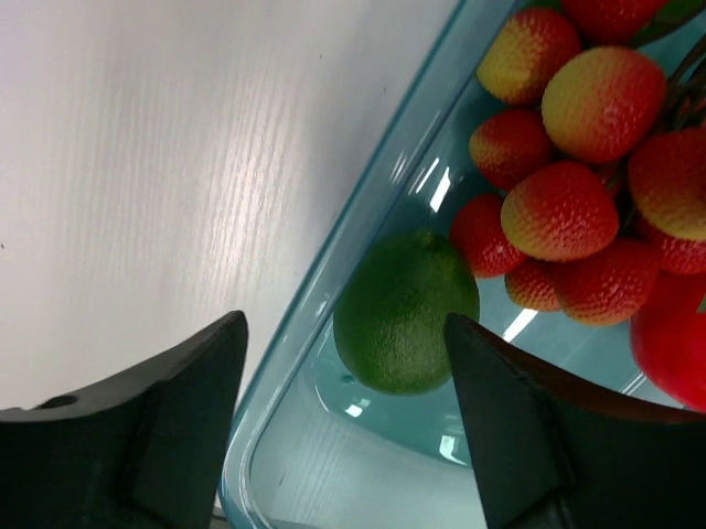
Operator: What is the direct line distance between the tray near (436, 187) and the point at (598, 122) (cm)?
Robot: 8.8
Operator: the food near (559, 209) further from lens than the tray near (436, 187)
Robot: No.
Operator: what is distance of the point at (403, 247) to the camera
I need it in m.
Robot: 0.181
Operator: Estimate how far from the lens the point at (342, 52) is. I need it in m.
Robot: 0.196
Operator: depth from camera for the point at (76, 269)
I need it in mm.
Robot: 238
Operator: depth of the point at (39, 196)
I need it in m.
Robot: 0.222
